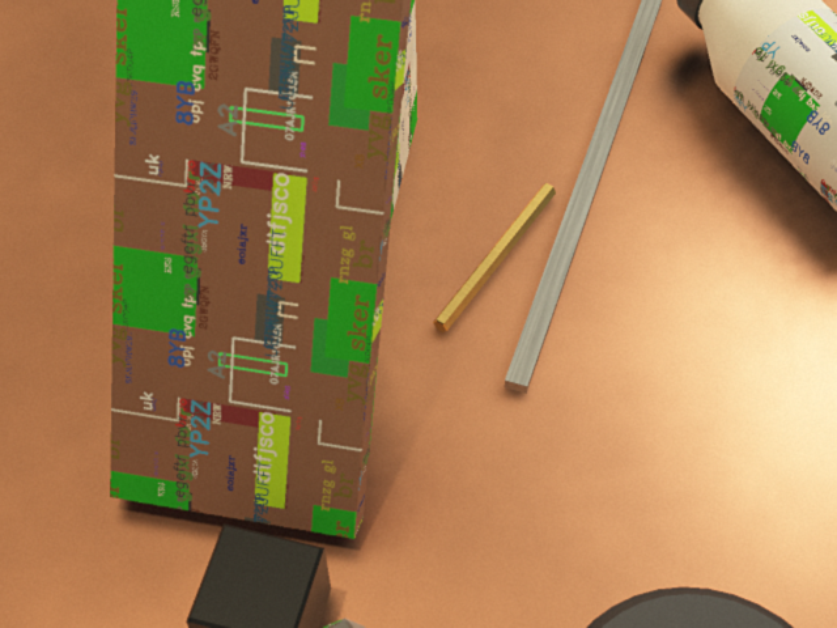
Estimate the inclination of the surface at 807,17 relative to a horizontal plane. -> 1 degree
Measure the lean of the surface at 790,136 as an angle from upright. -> 4 degrees
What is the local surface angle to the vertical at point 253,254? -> 35 degrees
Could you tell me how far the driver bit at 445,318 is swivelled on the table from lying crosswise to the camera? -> 56 degrees
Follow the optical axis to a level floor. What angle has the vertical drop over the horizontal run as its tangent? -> 55 degrees
